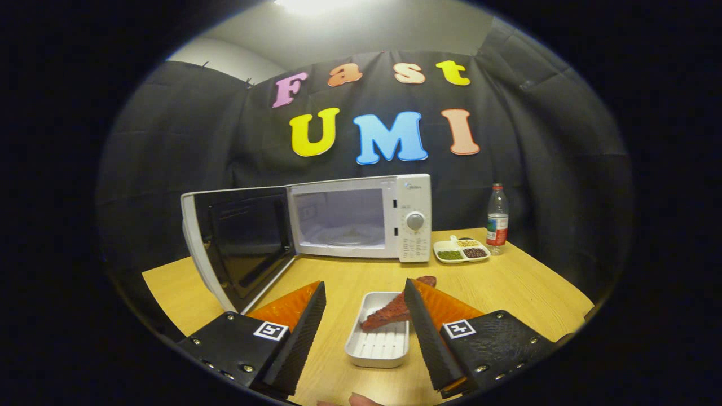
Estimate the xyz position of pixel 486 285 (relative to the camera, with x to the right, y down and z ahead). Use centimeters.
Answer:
(23.5, 16.9, 27.8)

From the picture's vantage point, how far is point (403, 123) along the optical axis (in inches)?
31.99

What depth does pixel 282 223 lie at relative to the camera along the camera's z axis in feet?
1.459

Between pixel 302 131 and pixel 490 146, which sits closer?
pixel 490 146

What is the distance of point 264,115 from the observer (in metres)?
0.946

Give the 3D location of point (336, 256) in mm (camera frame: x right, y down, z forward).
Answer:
(-85, 149, 502)

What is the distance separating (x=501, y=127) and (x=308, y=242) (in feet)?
3.552

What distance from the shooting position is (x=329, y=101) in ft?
2.892

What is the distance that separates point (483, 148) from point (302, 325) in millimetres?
1001

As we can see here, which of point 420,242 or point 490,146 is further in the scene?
point 490,146

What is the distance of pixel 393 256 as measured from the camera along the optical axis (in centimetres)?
43.5

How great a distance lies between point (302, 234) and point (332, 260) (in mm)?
119

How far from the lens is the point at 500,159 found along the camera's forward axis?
71.3 cm

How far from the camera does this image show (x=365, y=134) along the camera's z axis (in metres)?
0.851

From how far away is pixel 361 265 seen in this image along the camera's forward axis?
442 millimetres

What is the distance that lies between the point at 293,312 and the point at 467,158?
3.050 feet

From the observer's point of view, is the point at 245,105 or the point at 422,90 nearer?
the point at 422,90
